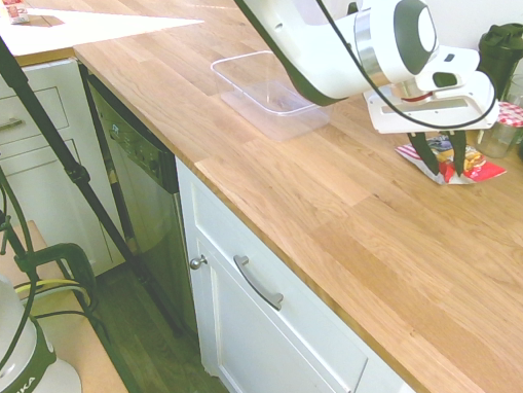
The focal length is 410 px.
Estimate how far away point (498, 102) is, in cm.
56.1
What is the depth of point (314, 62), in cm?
48.9
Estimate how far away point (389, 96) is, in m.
0.624
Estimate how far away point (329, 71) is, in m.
0.486
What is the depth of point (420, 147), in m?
0.664
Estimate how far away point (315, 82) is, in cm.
50.1
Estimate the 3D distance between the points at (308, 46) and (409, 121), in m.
0.226
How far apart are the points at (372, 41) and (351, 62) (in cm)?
3.3
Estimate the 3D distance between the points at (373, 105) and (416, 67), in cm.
19.4
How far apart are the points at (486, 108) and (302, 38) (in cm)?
26.1
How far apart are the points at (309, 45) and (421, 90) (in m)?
0.172
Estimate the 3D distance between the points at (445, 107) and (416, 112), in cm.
4.7
